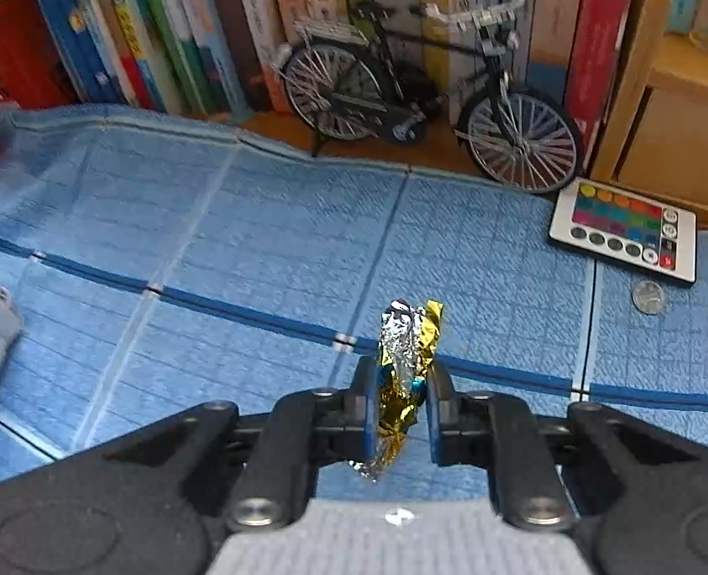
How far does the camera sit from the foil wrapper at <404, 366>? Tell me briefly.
Roughly 12.6 centimetres from the viewpoint.
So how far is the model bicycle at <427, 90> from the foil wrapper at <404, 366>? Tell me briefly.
roughly 17.7 centimetres
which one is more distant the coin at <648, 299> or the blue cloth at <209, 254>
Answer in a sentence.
The blue cloth is further away.
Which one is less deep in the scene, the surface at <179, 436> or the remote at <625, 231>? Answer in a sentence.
The surface at <179, 436> is closest.
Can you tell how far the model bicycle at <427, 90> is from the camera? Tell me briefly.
24.8 centimetres, roughly.
